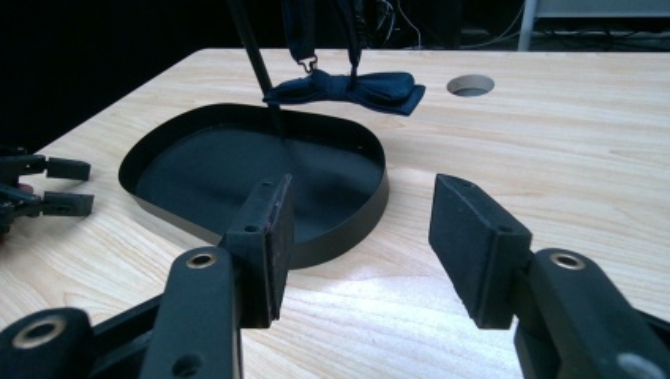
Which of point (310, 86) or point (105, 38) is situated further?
point (105, 38)

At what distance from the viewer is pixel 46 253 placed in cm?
32.9

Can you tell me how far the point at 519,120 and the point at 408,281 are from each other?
0.650 feet

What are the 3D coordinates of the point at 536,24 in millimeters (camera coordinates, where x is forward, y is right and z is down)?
(1752, 1039, -848)

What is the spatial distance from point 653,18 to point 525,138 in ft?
6.21

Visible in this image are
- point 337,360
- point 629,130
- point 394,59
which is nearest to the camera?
point 337,360

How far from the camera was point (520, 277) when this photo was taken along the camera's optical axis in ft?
0.23

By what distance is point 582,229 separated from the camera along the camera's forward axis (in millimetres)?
224

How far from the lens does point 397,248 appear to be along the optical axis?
0.24 meters

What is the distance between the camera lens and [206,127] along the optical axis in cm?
43.3

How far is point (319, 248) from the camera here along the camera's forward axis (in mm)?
237

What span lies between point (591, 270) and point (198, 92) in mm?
563

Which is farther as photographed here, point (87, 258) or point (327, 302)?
point (87, 258)

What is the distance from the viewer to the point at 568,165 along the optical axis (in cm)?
26.6

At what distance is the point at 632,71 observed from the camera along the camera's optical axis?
1.096ft

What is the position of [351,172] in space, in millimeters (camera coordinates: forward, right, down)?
(311, 16, -15)

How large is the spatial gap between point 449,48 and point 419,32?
1.128 feet
